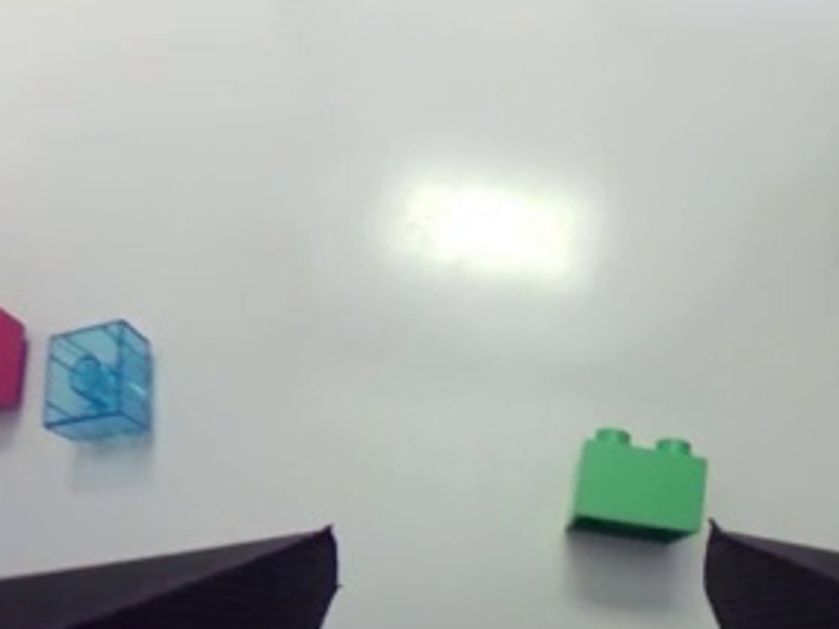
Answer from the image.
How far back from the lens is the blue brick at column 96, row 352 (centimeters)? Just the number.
18.2
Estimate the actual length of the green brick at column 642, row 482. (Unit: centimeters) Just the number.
3.1
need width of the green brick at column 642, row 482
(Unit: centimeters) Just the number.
2.2
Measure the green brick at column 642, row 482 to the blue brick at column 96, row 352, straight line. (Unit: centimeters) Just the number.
16.9
